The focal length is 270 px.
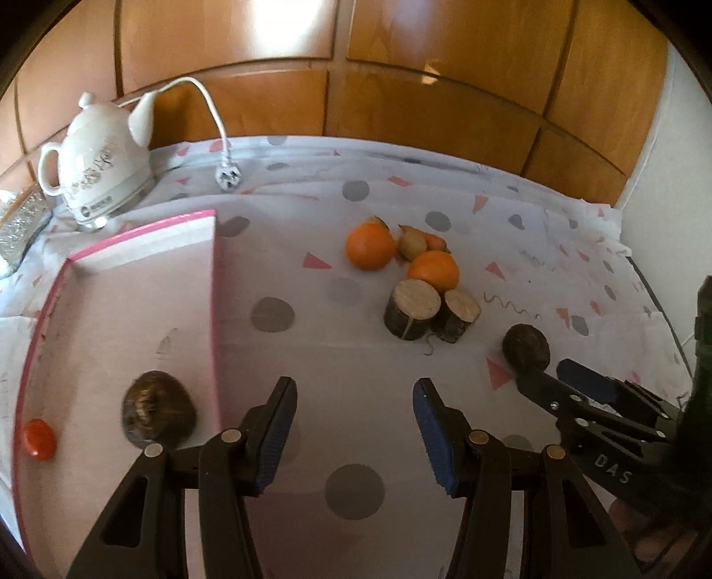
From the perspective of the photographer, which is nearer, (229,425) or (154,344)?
(229,425)

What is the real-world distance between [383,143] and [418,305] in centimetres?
32.7

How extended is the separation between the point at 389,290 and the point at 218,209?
19.1 cm

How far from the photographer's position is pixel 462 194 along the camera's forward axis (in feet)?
0.99

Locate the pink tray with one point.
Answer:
(207, 285)

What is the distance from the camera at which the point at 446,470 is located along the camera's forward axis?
65mm

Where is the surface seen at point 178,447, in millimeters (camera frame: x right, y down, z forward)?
(-94, 74, 111)

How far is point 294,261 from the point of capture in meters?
0.22

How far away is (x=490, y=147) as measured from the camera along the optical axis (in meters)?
0.39

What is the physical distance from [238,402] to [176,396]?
0.04 m

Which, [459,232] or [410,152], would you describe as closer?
[459,232]

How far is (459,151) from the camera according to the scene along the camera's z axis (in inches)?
15.61

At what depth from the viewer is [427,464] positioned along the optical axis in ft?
0.43

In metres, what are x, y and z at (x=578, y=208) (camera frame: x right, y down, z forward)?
(0.481, -0.217, 0.406)

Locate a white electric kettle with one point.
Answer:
(100, 172)

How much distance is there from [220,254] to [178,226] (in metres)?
0.06

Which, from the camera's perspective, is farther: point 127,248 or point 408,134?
point 408,134

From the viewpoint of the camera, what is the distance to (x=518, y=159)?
39.7 cm

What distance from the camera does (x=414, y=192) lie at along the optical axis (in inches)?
11.51
